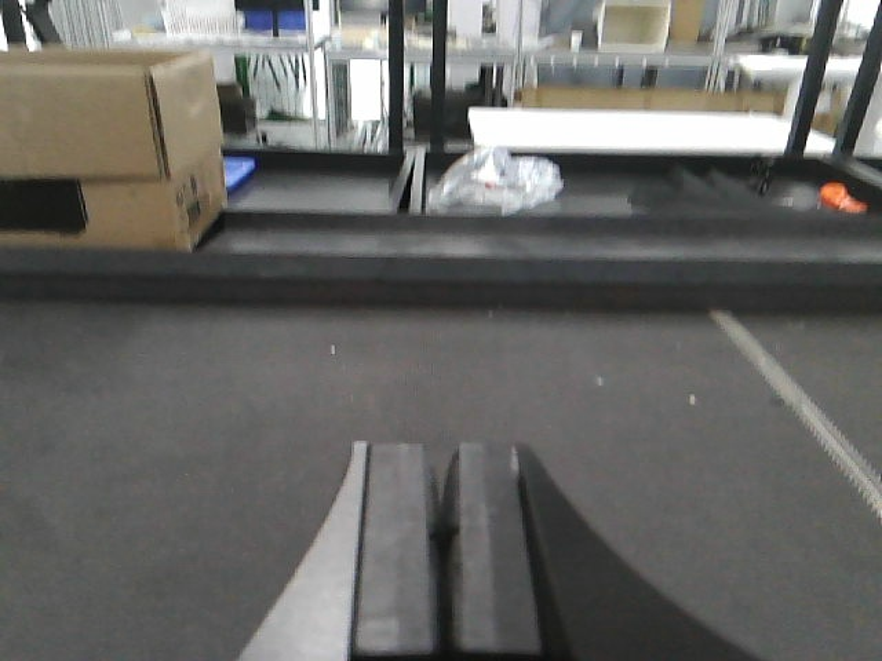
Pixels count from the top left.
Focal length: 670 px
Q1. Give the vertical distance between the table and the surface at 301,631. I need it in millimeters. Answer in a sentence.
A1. Its height is 346 mm.

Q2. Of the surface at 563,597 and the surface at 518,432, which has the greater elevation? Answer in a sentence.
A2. The surface at 563,597 is higher.

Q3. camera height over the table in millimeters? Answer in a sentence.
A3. The camera is at 413 mm.

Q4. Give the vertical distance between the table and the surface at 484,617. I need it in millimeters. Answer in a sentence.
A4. Its height is 345 mm.

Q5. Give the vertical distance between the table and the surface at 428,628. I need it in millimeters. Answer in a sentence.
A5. Its height is 345 mm.

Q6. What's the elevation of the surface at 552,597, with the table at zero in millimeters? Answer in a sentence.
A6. It's 348 mm up.

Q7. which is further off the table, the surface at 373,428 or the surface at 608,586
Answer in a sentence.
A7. The surface at 608,586 is higher.

